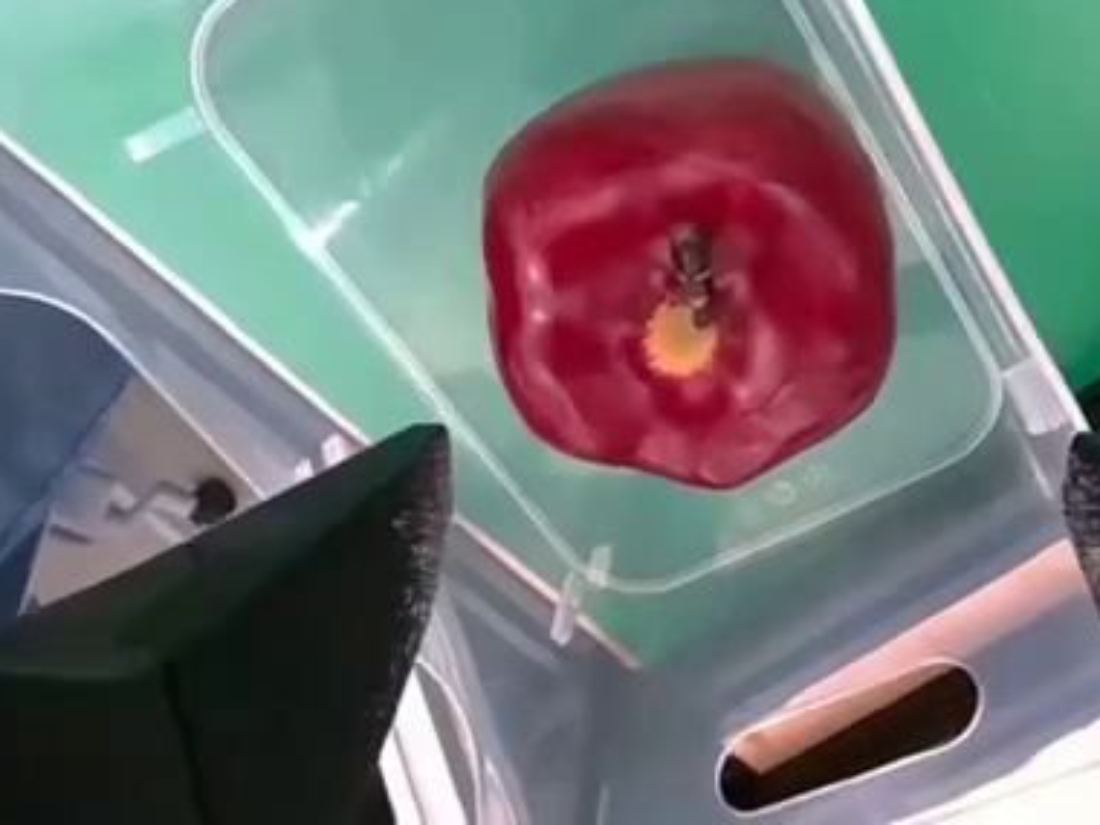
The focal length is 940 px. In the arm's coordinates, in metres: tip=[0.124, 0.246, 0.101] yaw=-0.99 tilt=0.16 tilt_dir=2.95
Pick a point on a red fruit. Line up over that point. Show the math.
Red fruit: pixel (687, 273)
Going straight down, the gripper lands at: (773, 360)
Gap right in the image ≈ -0.012 m
Gap up in the image ≈ 0.013 m
Image right, in the arm's axes = (cos(yaw), sin(yaw)) = (cos(-0.99), sin(-0.99)) = (0.549, -0.836)
Image up, in the arm's axes = (-sin(yaw), cos(yaw)) = (0.836, 0.549)
Move = gap right × image right + gap up × image up = -0.012 × (0.549, -0.836) + 0.013 × (0.836, 0.549) = (0.004, 0.017) m
Goal = tip + move = (0.124, 0.246) + (0.004, 0.017) = (0.128, 0.263) m
Length of the move = √(0.004² + 0.017²) = 0.017 m
Lined up already (within 0.02 m)? 0.017 < 0.02, so yes
